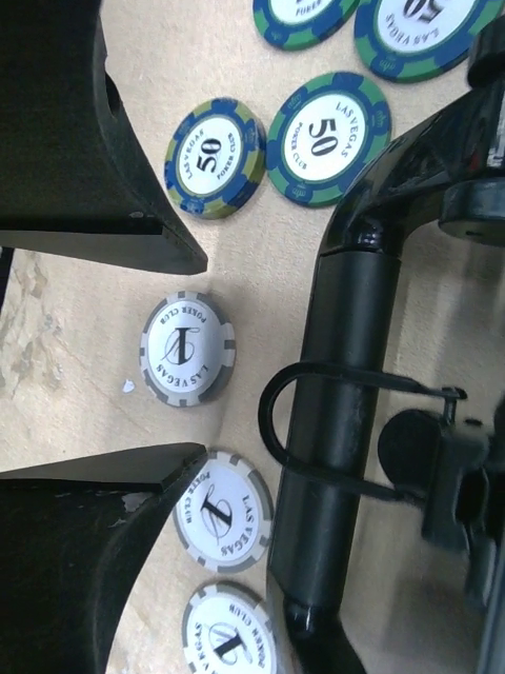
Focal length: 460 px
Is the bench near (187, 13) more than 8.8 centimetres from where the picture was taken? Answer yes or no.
yes

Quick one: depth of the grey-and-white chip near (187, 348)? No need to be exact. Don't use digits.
sixteen centimetres

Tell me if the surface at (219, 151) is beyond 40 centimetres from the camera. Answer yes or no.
no

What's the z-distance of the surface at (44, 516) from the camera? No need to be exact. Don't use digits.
eight centimetres

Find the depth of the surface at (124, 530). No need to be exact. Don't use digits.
eight centimetres

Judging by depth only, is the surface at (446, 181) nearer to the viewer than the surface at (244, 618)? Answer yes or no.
yes

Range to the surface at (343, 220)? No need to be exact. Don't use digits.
twelve centimetres

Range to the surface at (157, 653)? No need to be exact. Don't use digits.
sixteen centimetres

